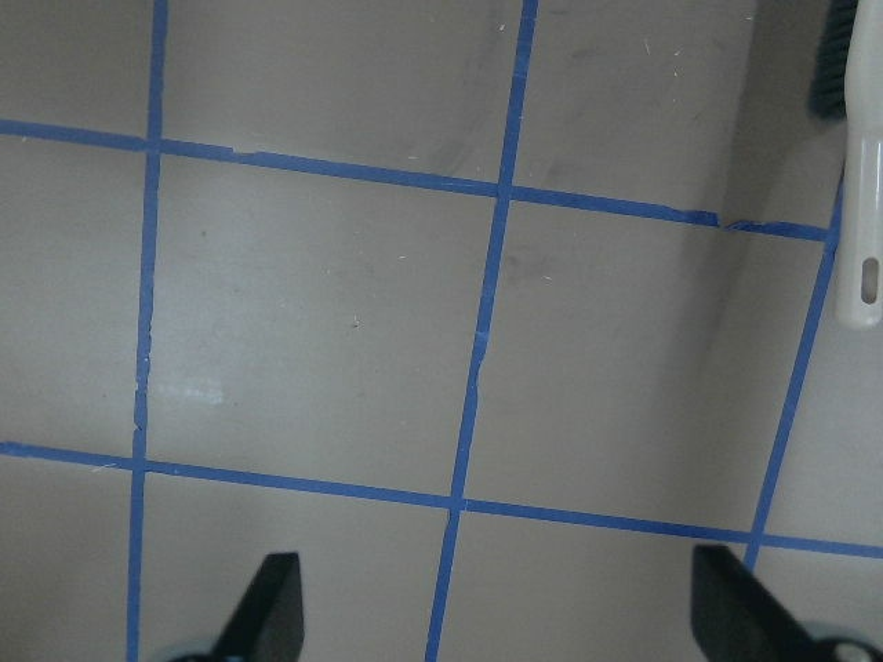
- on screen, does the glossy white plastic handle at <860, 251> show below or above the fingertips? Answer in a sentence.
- The glossy white plastic handle at <860, 251> appears above the fingertips in the picture.
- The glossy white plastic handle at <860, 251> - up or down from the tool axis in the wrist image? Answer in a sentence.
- Move the hand up.
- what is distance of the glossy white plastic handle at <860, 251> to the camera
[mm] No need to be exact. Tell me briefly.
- Close to 387 mm.
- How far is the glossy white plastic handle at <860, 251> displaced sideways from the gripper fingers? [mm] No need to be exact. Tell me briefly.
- Probably 238 mm to the right.
